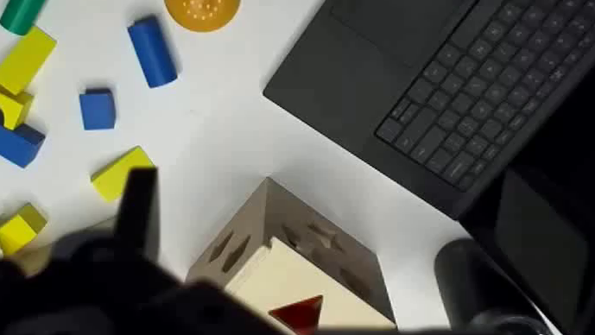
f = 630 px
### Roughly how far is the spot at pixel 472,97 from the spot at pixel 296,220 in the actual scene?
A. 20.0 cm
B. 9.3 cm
A

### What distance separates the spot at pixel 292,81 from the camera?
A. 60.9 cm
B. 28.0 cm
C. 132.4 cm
A

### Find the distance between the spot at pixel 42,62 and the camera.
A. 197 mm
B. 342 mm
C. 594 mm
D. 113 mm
C

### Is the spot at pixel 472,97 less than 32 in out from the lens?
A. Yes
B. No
A

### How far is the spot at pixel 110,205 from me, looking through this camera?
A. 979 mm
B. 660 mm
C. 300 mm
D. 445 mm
B

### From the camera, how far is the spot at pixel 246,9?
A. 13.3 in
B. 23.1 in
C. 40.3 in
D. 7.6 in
B

